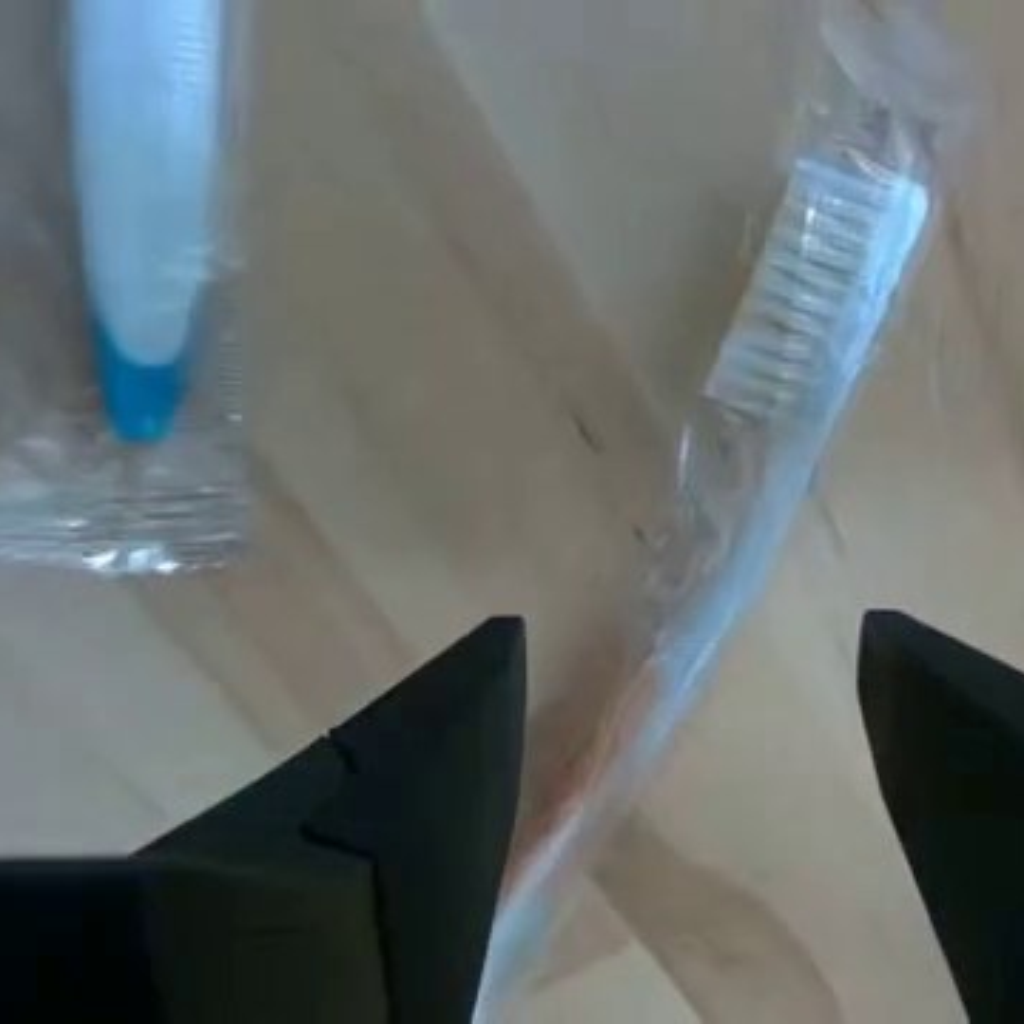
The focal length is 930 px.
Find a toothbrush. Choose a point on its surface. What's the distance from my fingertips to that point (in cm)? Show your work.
Where the fingertips would meet: pixel (714, 660), depth ≈ 10.9 cm
Toothbrush: pixel (146, 41), depth ≈ 9.9 cm
Ahead = object depth - fingertip depth = 9.9 - 10.9 = -1.0 cm
Right of the fingertips ≈ -6.2 cm
Down from the fingertips ≈ -6.8 cm
Total distance = √(ahead² + right² + down²) = √((-1.0)² + (-6.2)² + (-6.8)²) = 9.3 cm
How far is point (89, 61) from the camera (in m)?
0.099
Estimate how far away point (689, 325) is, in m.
0.120
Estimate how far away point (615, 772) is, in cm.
14.5
